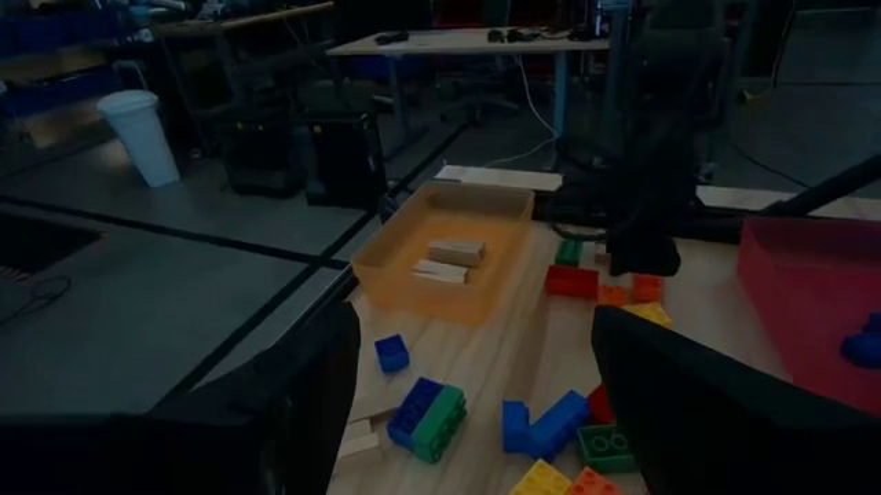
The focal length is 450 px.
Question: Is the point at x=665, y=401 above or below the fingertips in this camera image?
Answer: Below

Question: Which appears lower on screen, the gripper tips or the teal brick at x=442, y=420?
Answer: The teal brick at x=442, y=420

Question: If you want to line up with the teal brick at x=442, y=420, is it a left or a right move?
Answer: Left

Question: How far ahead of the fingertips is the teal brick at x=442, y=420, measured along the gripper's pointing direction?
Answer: About 227 mm

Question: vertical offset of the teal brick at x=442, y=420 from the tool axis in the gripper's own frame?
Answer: Down by 223 mm

